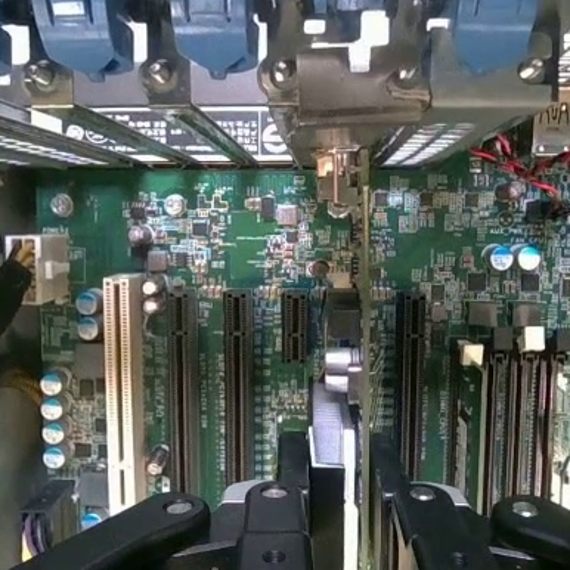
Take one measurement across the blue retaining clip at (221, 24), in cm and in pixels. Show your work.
Real span ≈ 1.1 cm
Opposite edges: (175, 31), (251, 20)
Span in the image = sqrt((251 - 175)^2 + (31 - 20)^2) = 77 px
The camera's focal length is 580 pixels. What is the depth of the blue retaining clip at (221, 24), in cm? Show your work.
Depth = focal length * real span / span in the image = 580 * 1.1 / 77 = 8.3 cm
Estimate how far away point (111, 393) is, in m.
0.206
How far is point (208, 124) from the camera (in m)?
0.123
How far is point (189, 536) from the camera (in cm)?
9.5
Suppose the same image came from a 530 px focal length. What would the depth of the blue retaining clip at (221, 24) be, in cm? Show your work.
Depth = focal length * real span / span in the image = 530 * 1.1 / 77 = 7.6 cm
